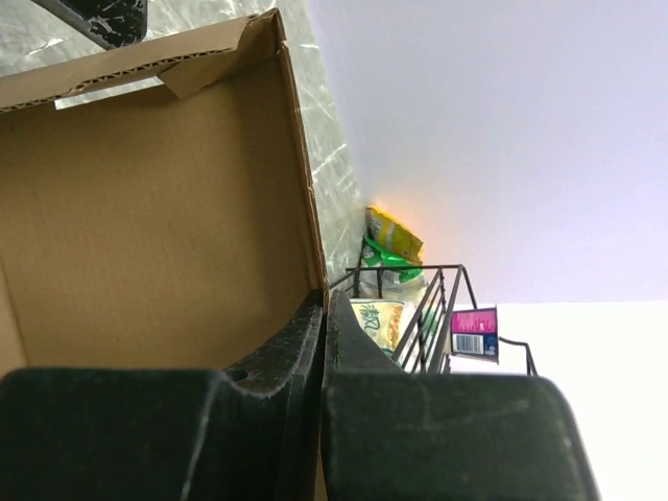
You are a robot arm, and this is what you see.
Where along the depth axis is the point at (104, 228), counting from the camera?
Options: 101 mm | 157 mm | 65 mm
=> 157 mm
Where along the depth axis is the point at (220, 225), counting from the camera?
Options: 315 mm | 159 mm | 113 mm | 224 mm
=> 159 mm
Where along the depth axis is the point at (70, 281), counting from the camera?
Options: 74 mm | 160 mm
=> 160 mm
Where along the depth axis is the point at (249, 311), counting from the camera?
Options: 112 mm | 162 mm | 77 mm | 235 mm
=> 162 mm
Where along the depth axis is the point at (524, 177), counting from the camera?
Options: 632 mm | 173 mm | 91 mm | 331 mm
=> 632 mm
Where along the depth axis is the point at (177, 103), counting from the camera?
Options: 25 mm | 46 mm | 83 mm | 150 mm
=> 150 mm
